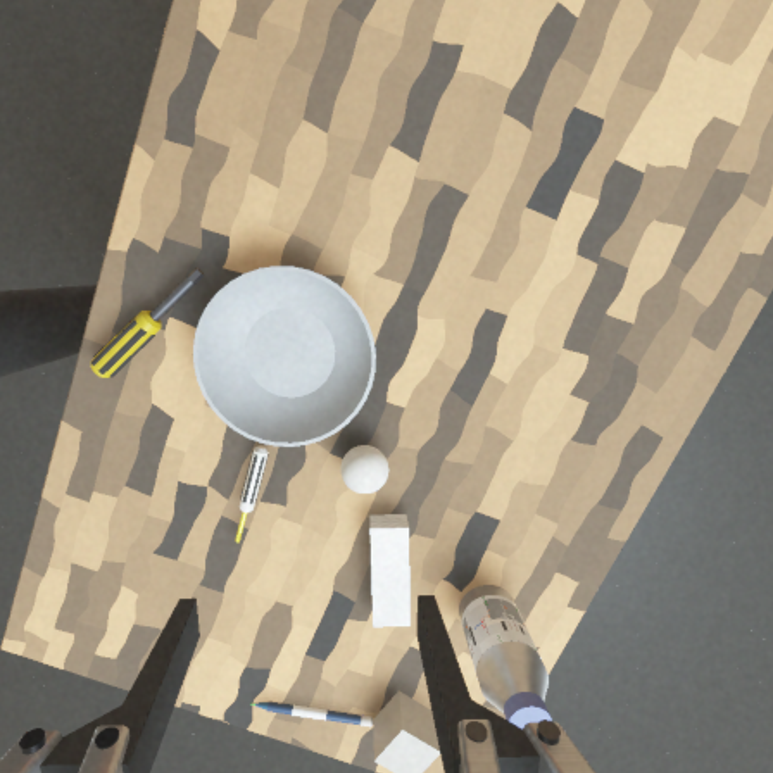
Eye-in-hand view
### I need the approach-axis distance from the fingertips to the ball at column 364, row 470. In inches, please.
around 9.5 inches

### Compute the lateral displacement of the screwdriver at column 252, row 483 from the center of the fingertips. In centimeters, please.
left 6.5 centimeters

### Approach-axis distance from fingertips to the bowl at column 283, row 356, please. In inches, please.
around 11.1 inches

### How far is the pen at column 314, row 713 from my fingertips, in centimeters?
around 42.4 centimeters

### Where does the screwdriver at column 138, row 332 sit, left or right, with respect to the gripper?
left

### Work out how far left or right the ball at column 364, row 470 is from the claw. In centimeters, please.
right 2.9 centimeters

